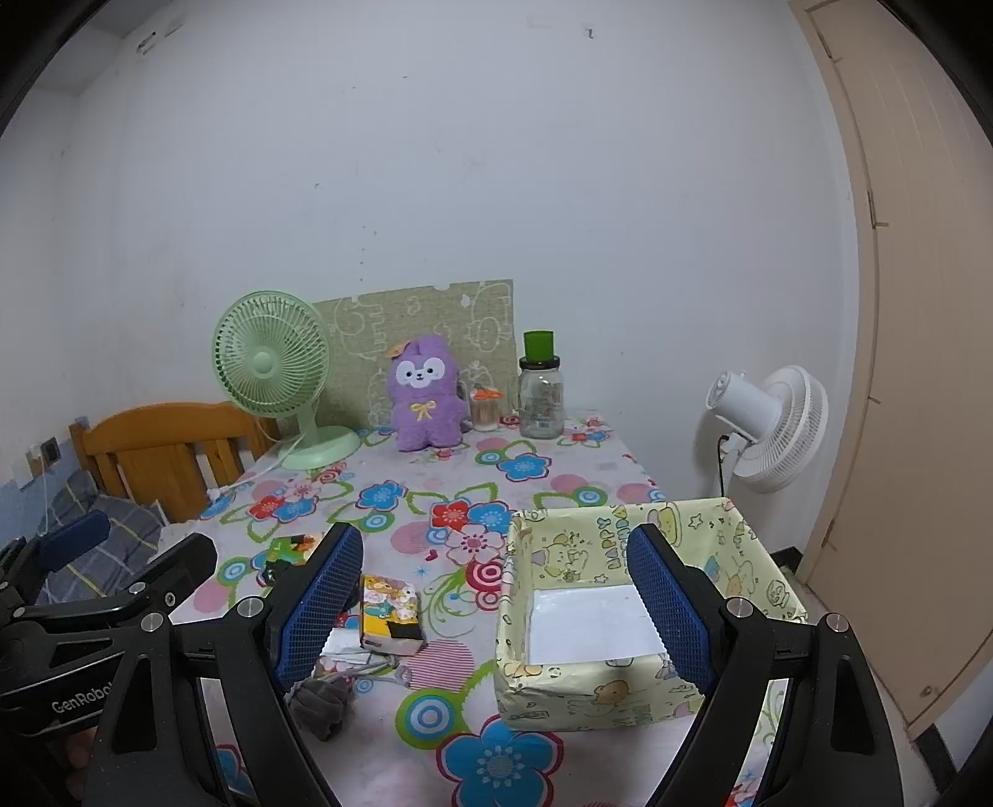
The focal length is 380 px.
Prompt: If the grey glove seen at (323, 702) drifted to the right in the image, would it gain clearance from the white floor fan seen at (770, 429)?
Response: no

Prompt: If the image were displayed upside down on a monitor, which of the white floor fan seen at (770, 429) or the yellow tissue pack seen at (391, 612) would a viewer see further down the screen?
Response: the white floor fan

Prompt: To place a cup beside the yellow tissue pack seen at (391, 612) on the side away from the white floor fan seen at (770, 429), should it go right or left of the yellow tissue pack seen at (391, 612) in the image?
Response: left

Prompt: If a grayscale depth render shows close things white and distant things black, which would be blacker, the purple plush toy seen at (426, 398) or the yellow tissue pack seen at (391, 612)?
Response: the purple plush toy

Prompt: Which side edge of the image is the grey glove seen at (323, 702) not close to, left or right?
Response: right

